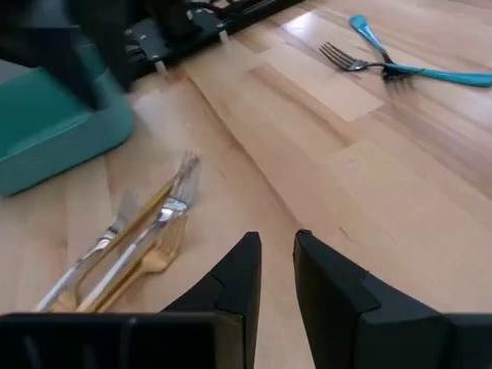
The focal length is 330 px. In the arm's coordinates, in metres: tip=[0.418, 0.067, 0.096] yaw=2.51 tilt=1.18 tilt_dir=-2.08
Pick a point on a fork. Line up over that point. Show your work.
Fork: at (480, 80)
Going straight down, the gripper lands at: (326, 356)
Error right in the picture ≈ 0.171 m
Error up in the picture ≈ 0.208 m
Picture right, in the arm's axes = (cos(yaw), sin(yaw)) = (cos(2.51), sin(2.51)) = (-0.807, 0.590)
Picture up, in the arm's axes = (-sin(yaw), cos(yaw)) = (-0.590, -0.807)
Move = error right * picture right + error up * picture up = 0.171 * (-0.807, 0.590) + 0.208 * (-0.590, -0.807) = (-0.261, -0.067) m
Goal = tip + move = (0.418, 0.067) + (-0.261, -0.067) = (0.157, 0.000) m
Length of the move = sqrt((-0.261)^2 + (-0.067)^2) = 0.269 m
Lined up already (within 0.02 m)? 0.269 >= 0.02, so no
